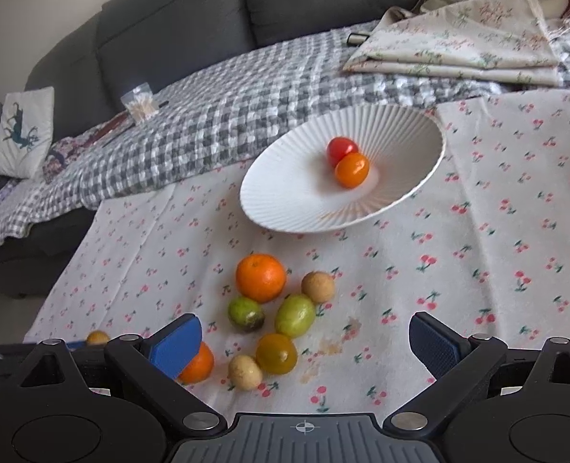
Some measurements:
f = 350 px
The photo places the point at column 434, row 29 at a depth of 49.7 cm.
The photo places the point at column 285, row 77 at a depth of 56.0 cm.
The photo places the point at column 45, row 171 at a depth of 93.1 cm.
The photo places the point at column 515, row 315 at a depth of 20.0 cm.
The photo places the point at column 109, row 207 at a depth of 60.6 cm.
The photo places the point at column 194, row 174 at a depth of 54.3 cm.
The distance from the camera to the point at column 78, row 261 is 52.5 cm.
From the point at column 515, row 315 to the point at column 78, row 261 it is 59.9 cm.
